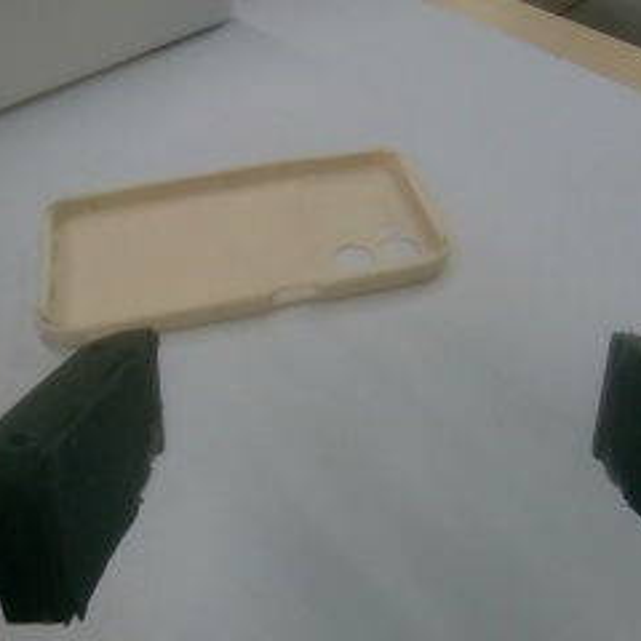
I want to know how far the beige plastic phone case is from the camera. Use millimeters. 254 mm
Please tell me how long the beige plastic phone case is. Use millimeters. 170 mm
